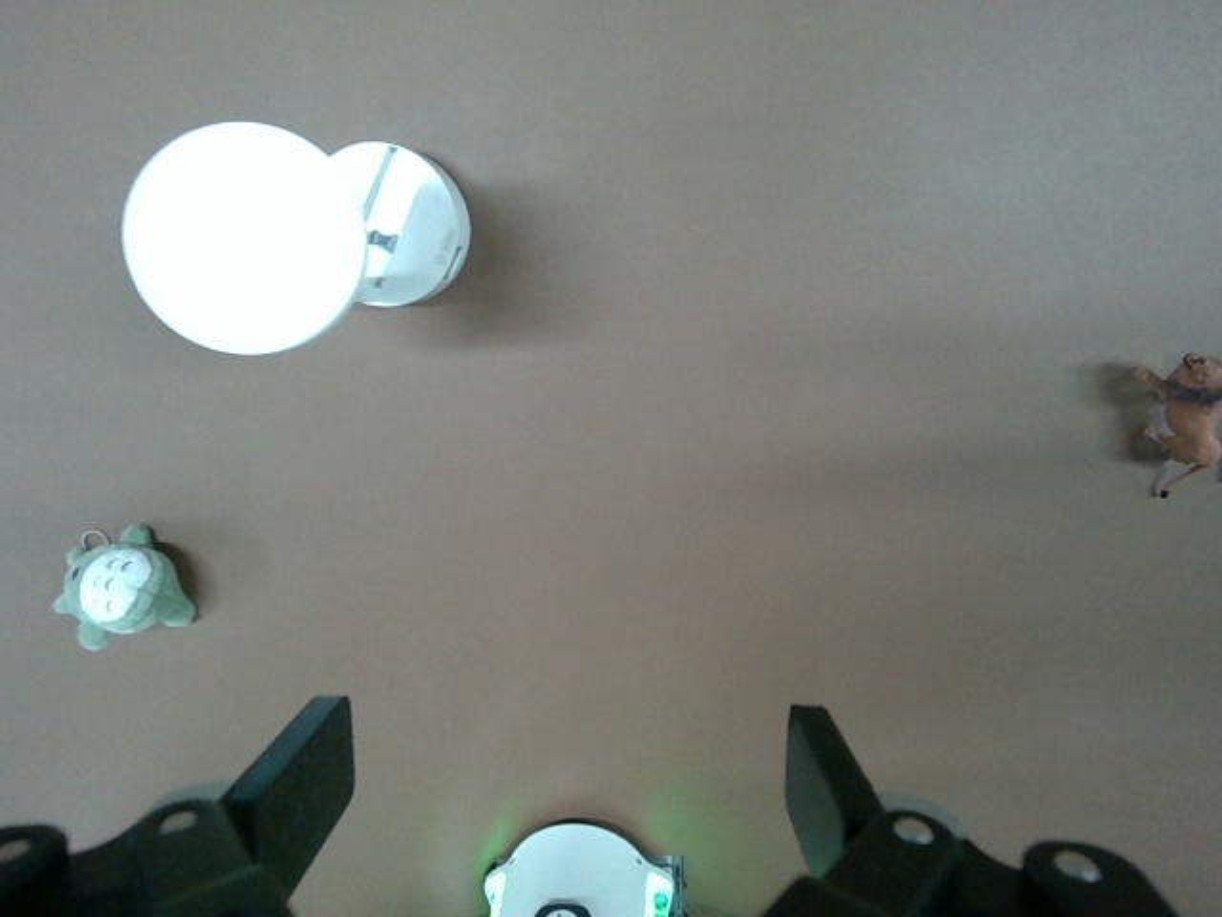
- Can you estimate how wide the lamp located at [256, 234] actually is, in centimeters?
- About 10.6 centimeters, judging by the image.
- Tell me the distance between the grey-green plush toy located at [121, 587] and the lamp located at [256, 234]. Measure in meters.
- approx 0.401 meters
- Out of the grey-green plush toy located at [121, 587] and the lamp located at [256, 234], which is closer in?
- the lamp
